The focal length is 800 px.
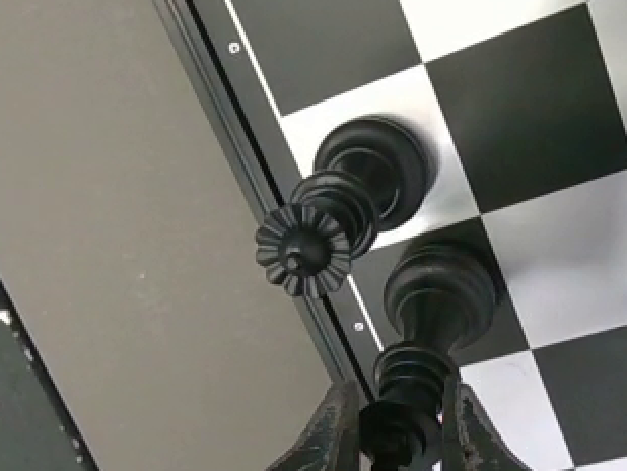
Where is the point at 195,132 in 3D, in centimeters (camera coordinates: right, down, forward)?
(-3.0, -2.6, 21.3)

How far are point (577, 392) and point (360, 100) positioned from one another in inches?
3.38

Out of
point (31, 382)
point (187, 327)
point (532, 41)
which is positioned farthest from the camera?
point (31, 382)

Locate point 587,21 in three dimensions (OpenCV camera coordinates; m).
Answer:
(0.055, -0.043, 0.156)

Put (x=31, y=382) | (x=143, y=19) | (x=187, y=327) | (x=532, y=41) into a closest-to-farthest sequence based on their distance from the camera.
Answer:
(x=532, y=41), (x=143, y=19), (x=187, y=327), (x=31, y=382)

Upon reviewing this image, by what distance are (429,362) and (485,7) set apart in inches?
2.86

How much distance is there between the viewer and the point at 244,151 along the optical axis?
0.617ft

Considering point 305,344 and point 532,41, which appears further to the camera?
point 305,344

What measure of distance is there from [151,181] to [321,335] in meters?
0.063

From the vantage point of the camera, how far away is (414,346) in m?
0.151

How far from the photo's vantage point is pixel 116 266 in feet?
0.771

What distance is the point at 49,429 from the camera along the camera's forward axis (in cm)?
26.3

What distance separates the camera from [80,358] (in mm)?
250

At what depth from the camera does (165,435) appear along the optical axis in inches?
9.91

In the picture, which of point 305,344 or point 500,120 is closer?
point 500,120

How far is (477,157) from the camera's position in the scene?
0.565 feet

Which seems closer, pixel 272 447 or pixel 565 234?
pixel 565 234

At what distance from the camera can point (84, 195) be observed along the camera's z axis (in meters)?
0.230

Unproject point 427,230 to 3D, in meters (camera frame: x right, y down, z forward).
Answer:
(0.026, -0.001, 0.181)

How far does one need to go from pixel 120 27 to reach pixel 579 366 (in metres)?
0.140

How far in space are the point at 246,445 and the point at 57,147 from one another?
0.101 metres

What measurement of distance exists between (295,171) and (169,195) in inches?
1.92

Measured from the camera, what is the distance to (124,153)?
0.727ft
